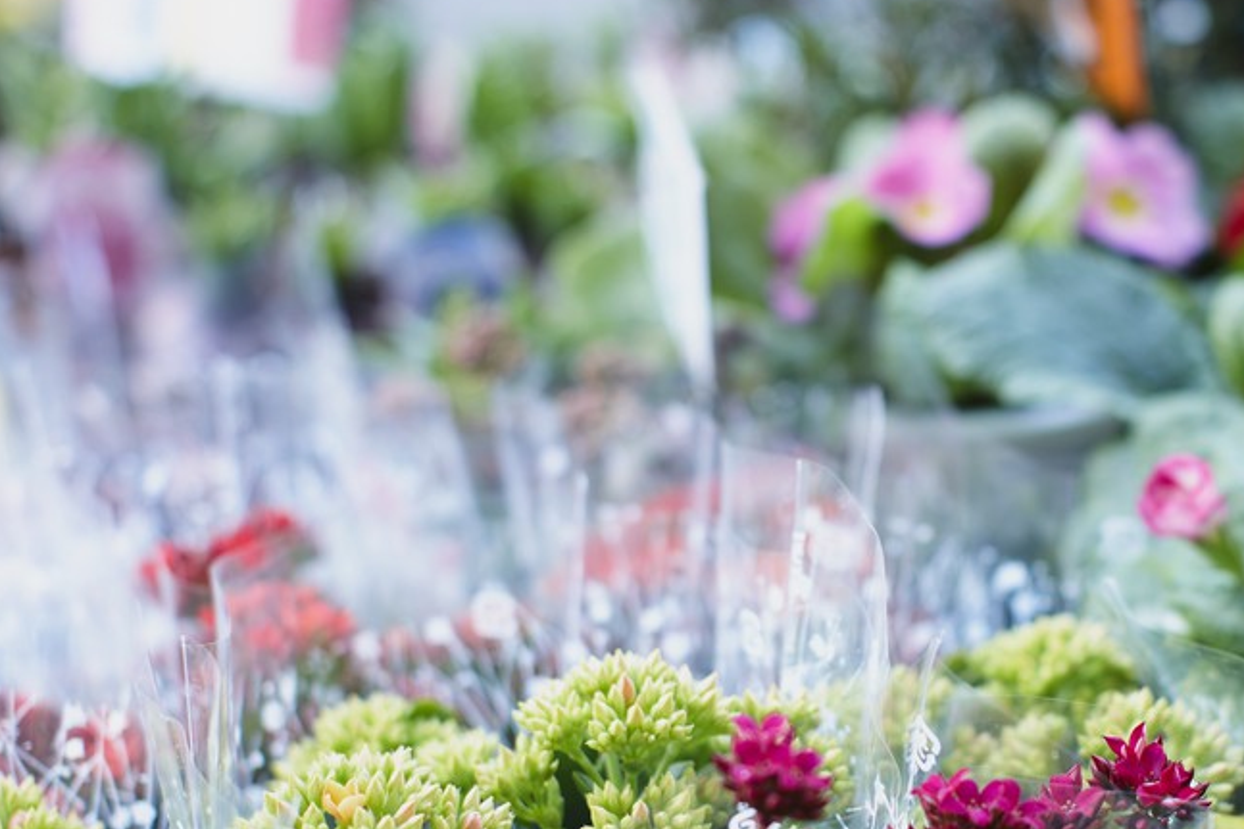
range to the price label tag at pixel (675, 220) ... 759 mm
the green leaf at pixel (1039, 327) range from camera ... 756 mm
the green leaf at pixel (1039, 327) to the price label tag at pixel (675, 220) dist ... 106 mm
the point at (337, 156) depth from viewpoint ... 1106 mm
